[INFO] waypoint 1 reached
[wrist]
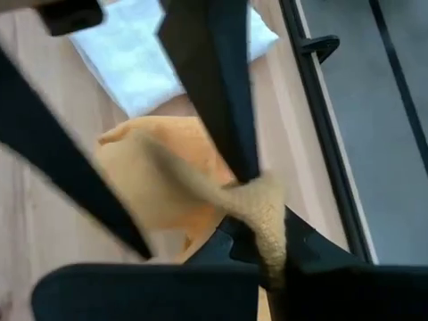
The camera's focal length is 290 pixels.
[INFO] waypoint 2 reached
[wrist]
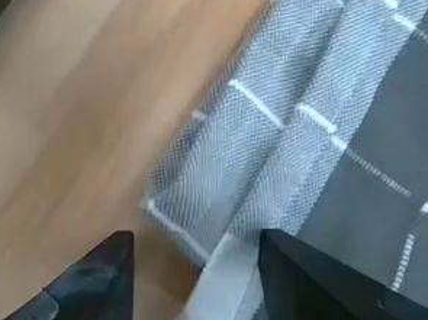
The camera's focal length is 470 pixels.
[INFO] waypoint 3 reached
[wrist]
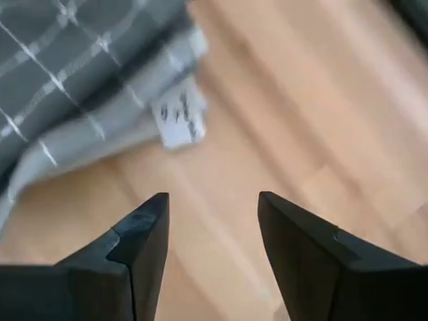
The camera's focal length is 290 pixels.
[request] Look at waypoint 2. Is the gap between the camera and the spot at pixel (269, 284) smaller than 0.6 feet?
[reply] yes
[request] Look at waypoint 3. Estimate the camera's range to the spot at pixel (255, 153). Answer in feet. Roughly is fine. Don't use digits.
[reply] one foot
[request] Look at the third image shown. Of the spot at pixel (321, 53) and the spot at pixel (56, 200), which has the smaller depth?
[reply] the spot at pixel (56, 200)
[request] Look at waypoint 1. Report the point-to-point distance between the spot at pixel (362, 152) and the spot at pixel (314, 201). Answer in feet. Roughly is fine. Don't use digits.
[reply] four feet
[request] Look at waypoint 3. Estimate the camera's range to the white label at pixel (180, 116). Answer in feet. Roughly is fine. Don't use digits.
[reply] one foot
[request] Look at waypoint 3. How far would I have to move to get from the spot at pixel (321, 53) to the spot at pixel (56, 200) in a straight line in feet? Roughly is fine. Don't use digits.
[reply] one foot
